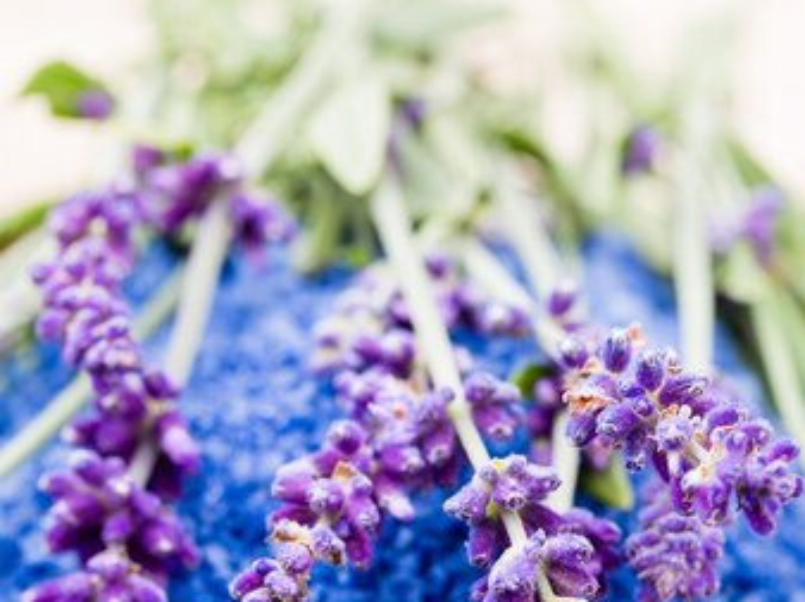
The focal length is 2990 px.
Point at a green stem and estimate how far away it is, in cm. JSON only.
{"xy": [544, 324], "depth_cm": 37.1}
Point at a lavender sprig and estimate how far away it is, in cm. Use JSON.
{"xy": [375, 436], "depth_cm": 34.8}
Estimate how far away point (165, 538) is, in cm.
35.4
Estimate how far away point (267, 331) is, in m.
0.39
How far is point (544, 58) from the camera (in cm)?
45.4
